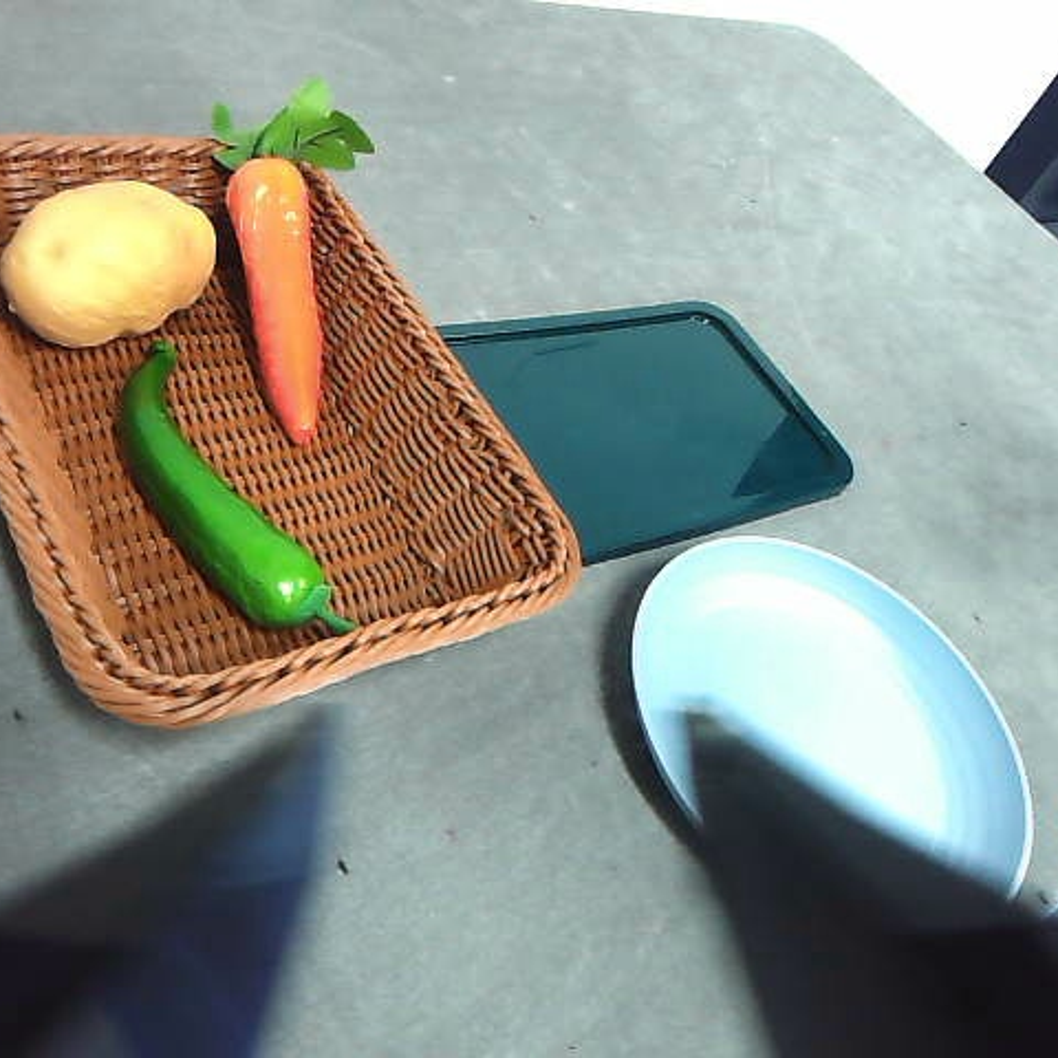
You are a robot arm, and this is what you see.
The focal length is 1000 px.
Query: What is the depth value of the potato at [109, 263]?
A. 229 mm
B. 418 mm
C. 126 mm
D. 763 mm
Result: B
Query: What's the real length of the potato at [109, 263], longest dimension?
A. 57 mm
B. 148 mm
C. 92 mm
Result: C
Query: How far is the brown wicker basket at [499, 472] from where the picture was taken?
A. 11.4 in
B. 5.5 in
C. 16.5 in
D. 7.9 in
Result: C
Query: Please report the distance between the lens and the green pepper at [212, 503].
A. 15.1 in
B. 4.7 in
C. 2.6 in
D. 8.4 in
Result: A
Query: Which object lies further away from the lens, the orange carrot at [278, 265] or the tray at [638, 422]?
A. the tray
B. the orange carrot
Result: A
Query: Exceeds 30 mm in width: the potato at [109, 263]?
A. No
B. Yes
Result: B
